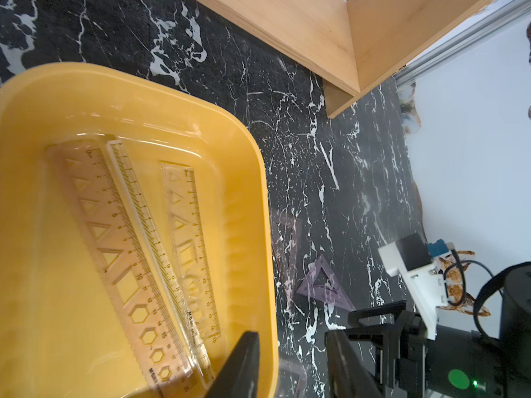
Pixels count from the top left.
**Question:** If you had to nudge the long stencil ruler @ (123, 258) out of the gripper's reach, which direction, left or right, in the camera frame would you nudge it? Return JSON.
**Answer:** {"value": "left"}

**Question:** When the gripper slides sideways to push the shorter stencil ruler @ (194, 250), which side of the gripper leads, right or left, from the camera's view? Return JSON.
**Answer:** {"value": "left"}

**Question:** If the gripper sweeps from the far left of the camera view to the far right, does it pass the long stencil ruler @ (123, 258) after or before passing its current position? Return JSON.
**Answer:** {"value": "before"}

